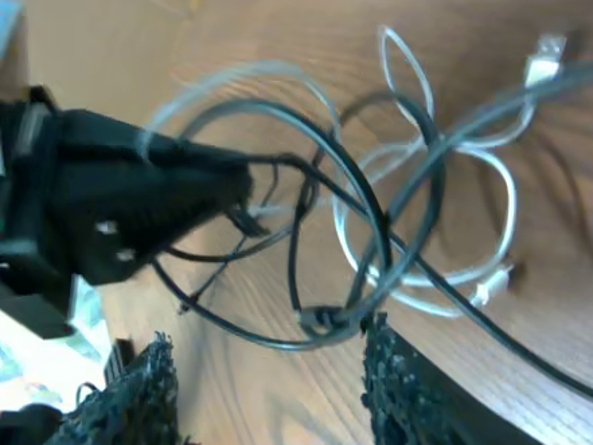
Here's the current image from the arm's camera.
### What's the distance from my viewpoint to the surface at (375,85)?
35 centimetres.

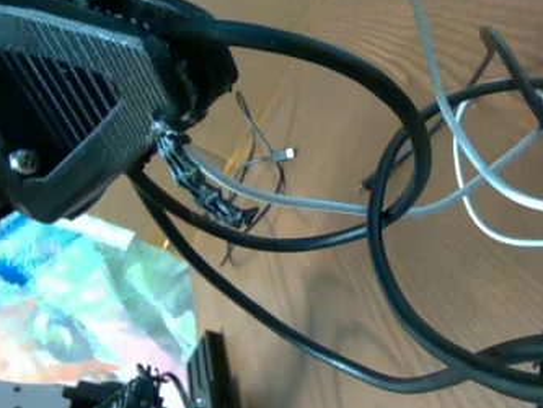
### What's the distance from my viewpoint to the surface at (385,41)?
60 centimetres.

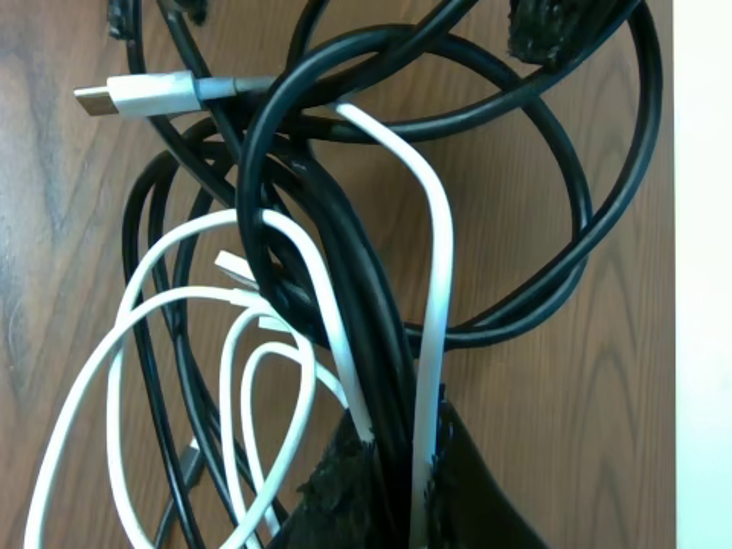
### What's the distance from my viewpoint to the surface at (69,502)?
25 centimetres.

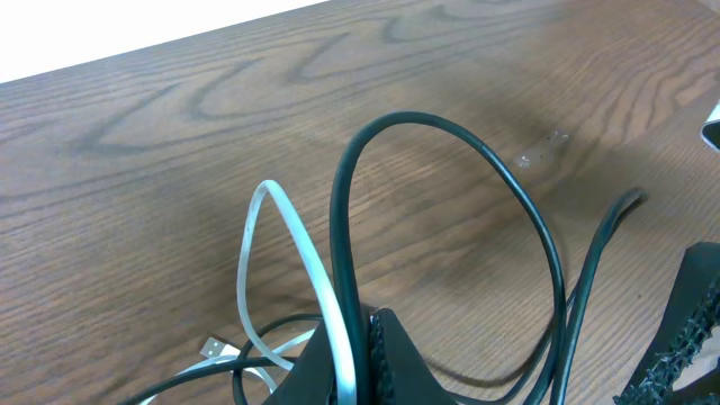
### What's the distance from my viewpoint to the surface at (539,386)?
26 centimetres.

